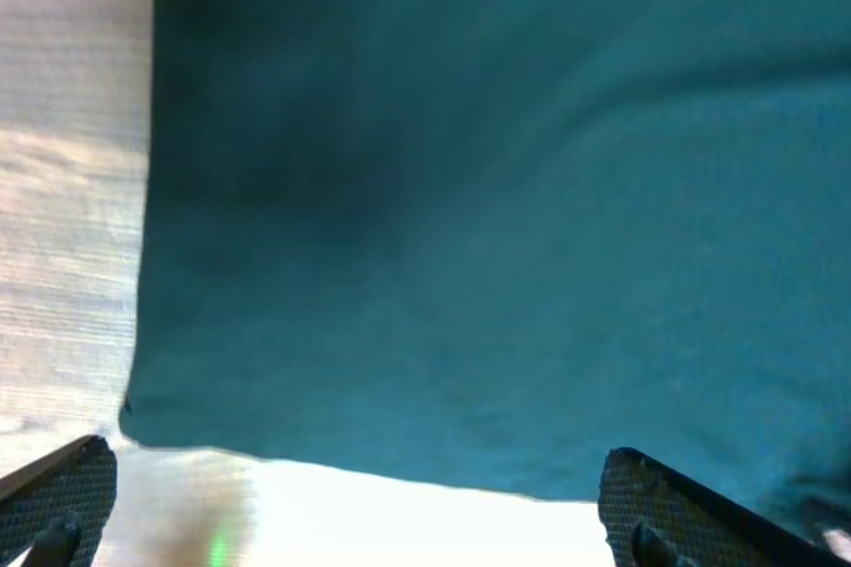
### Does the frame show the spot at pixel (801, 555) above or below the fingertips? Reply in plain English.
In the frame, the spot at pixel (801, 555) is below the fingertips.

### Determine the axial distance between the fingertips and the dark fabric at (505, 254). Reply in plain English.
Roughly 5.1 in.

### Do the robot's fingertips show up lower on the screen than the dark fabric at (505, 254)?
Yes.

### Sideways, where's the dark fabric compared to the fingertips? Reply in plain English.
Something like 2.4 in right.

